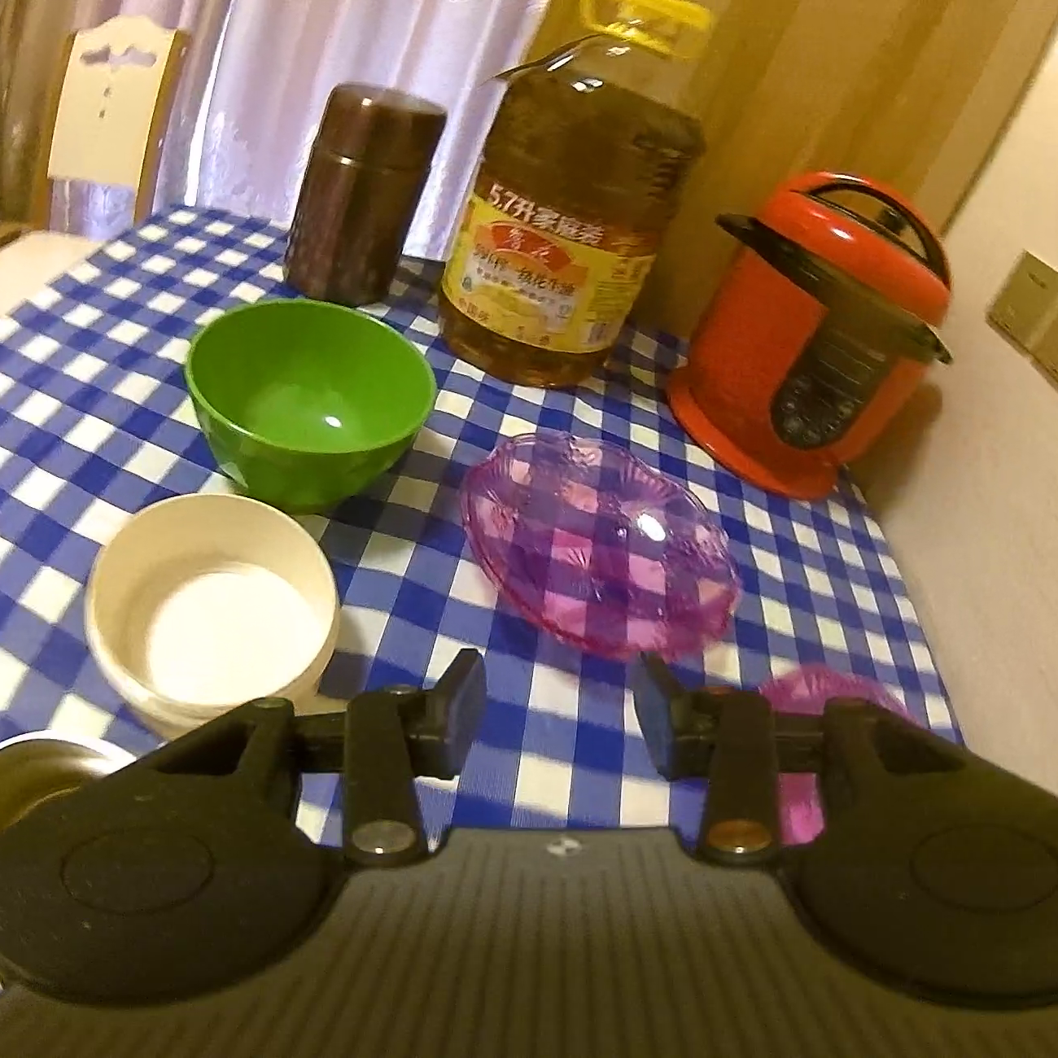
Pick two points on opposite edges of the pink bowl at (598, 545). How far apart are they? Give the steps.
Physical span ≈ 19.0 cm
Opposite edges: (473, 468), (724, 628)
Apparent span = √((724 - 473)² + (628 - 468)²) = 298 px
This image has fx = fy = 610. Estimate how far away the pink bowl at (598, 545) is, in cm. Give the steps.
Depth = focal length × physical span / apparent span = 610 × 19.0 / 298 = 38.9 cm
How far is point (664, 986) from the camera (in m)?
0.040
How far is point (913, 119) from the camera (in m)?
0.472
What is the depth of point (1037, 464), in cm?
40.7
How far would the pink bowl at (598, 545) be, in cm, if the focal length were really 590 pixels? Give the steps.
Depth = focal length × physical span / apparent span = 590 × 19.0 / 298 = 37.6 cm
